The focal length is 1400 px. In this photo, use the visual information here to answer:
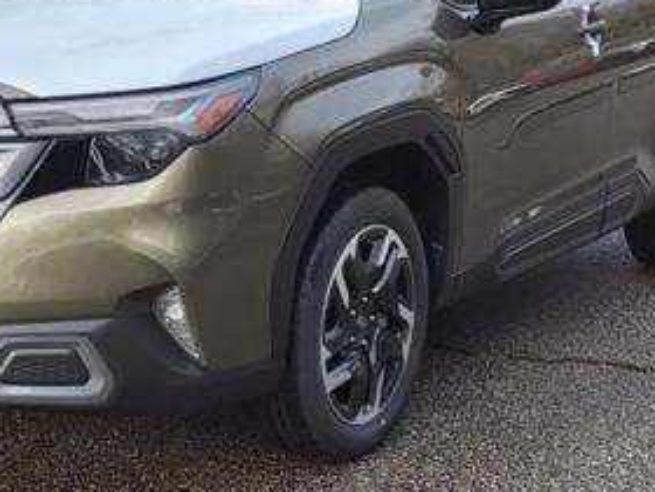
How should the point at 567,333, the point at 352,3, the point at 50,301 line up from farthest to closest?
the point at 567,333, the point at 352,3, the point at 50,301

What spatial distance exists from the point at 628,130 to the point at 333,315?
1.95 meters

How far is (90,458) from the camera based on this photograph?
399 cm

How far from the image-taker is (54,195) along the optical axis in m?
3.23

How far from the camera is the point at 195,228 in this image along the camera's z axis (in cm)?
330

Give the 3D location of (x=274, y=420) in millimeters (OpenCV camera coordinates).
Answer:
(-143, 470, 3809)

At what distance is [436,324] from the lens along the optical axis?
17.6 ft

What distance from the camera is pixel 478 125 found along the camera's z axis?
14.1ft

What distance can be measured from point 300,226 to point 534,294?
248cm

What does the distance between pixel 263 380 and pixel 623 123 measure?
7.37 feet

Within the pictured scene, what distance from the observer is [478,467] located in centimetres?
406

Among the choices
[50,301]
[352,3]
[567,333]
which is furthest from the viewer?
[567,333]

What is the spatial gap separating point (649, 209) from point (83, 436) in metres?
2.72

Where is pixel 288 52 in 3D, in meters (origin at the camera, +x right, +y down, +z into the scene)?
(-0.10, -0.50, 3.57)

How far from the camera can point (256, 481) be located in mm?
3893

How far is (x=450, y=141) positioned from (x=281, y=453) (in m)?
1.03

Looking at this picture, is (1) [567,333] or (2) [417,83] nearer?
(2) [417,83]

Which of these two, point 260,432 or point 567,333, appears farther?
point 567,333

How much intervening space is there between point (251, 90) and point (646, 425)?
1.81 m

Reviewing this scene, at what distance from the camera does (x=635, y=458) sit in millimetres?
4167

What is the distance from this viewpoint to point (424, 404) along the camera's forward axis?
4.53 meters

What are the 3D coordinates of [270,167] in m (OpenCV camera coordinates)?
(-0.14, -0.19, 3.45)

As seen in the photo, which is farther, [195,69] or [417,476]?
[417,476]
